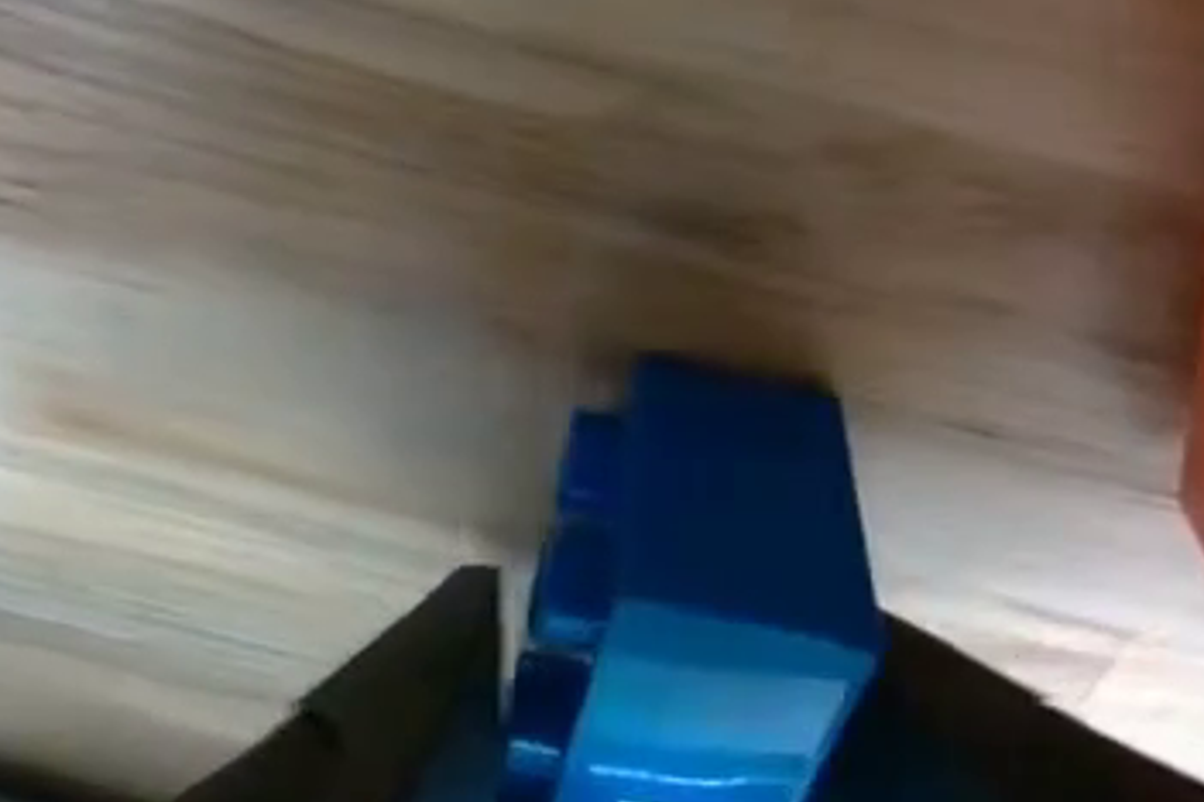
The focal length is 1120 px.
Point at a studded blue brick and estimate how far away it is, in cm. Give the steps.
Location: (701, 656)
Endpoints: (514, 679), (830, 746)
Size in pixels = sqrt((830 - 514)^2 + (746 - 679)^2) = 323 px
Actual size: about 2.4 cm
Depth = focal length * actual size / size in pixels = 1120 * 2.4 / 323 = 8.3 cm
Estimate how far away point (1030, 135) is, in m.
0.09
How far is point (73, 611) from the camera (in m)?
0.14
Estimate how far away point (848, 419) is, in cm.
10.6
